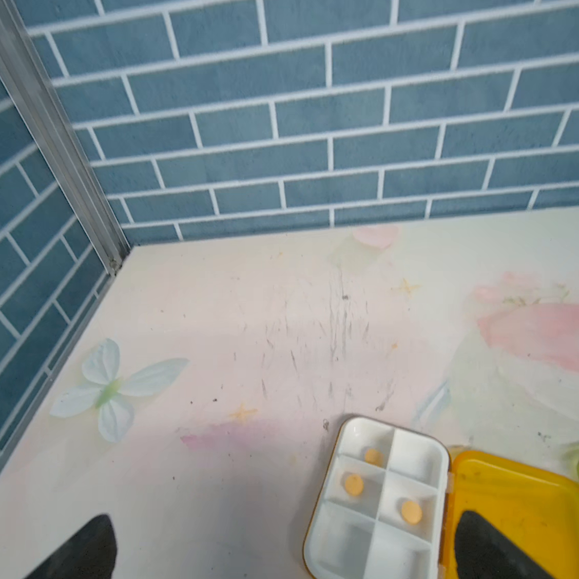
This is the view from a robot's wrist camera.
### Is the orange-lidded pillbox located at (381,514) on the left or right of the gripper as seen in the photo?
right

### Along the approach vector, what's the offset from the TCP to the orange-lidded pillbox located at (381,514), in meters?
0.071 meters

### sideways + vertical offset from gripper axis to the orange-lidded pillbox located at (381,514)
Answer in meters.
right 0.057 meters, down 0.098 meters

